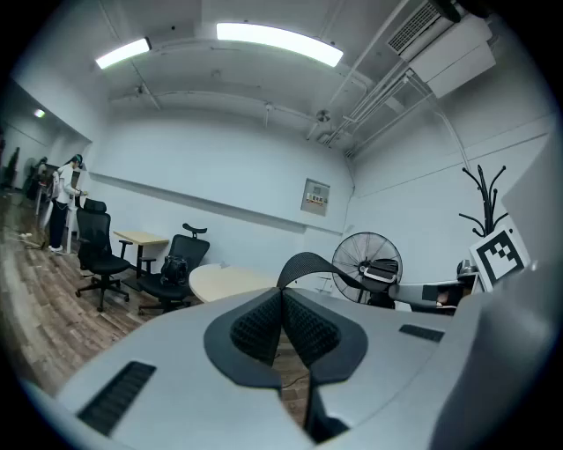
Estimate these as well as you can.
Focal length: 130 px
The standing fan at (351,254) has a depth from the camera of 54in.
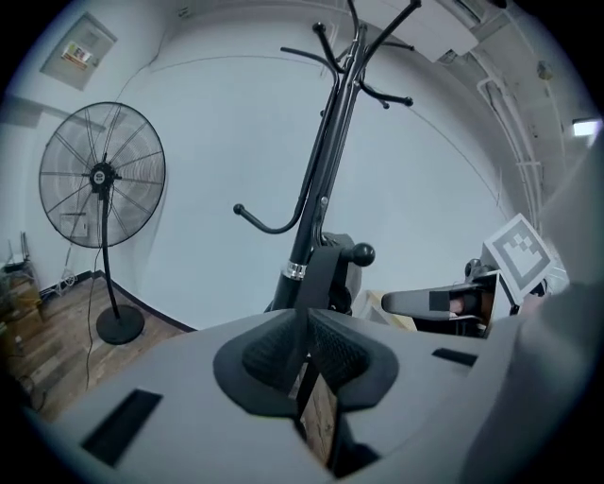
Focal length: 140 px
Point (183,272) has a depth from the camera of 31in.
